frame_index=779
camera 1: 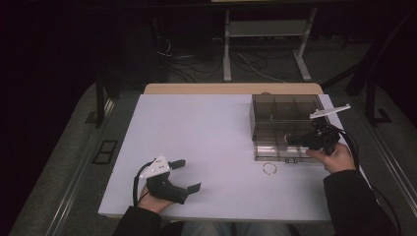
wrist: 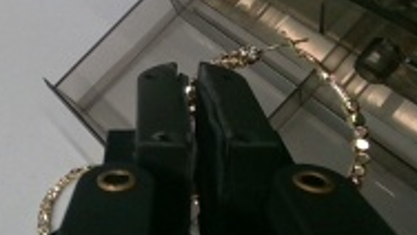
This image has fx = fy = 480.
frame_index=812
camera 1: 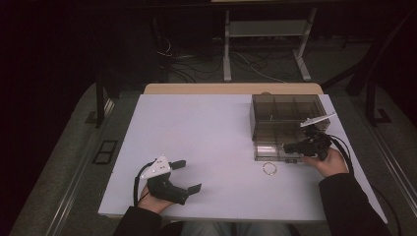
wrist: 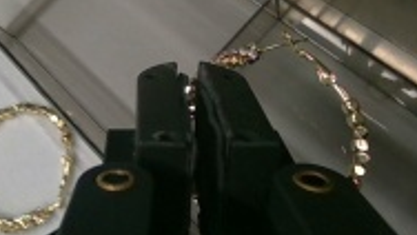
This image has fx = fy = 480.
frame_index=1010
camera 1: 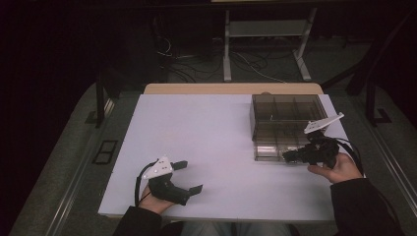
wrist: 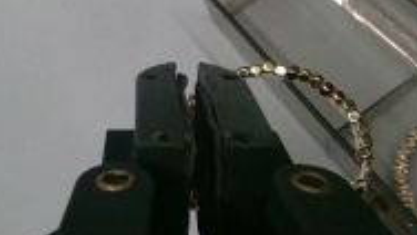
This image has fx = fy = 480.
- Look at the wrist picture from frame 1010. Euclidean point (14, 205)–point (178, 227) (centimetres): 15.5
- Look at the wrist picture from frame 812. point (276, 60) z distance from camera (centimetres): 14.7
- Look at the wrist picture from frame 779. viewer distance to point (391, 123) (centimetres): 18.9
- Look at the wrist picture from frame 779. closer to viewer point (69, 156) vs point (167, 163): point (167, 163)
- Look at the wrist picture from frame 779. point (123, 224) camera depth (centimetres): 6.0
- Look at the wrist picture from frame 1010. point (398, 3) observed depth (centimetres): 20.6
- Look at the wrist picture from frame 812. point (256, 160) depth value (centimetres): 7.4
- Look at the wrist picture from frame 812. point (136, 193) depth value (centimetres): 6.6
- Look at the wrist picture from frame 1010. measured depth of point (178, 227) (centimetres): 7.5
